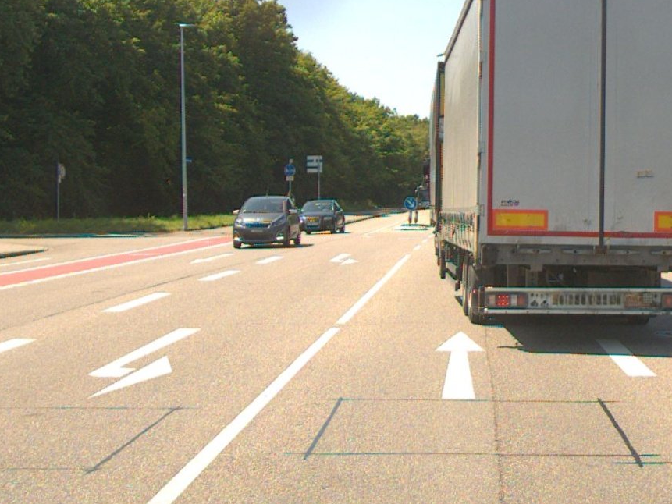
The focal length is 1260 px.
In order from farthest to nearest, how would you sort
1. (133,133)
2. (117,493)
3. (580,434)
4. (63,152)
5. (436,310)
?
(133,133) > (63,152) > (436,310) > (580,434) > (117,493)

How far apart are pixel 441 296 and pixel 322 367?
802 centimetres

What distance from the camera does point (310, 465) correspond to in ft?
23.9

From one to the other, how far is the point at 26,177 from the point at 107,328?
53.0 m

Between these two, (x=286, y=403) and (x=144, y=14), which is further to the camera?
(x=144, y=14)

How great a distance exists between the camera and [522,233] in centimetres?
1208

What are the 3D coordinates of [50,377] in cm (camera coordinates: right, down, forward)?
(-234, 98, 1087)

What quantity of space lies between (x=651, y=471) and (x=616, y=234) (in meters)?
5.42

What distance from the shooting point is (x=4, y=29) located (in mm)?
62735

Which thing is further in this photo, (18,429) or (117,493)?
(18,429)

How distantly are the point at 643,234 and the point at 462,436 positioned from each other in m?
4.71

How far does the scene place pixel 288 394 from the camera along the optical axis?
980 centimetres

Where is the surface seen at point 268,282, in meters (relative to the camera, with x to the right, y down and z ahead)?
(-1.15, 0.48, 22.17)

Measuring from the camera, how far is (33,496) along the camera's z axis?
6666mm

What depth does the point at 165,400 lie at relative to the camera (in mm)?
9587

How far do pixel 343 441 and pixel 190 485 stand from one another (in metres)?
1.30

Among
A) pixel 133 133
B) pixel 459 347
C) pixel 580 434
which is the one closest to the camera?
pixel 580 434

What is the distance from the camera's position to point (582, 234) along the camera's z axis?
39.5 ft

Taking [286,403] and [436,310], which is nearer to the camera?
[286,403]

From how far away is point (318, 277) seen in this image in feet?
77.1

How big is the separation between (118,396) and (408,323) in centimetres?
617

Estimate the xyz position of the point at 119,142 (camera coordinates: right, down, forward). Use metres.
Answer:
(-12.43, -6.09, 75.11)

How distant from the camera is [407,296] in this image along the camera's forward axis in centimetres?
1920
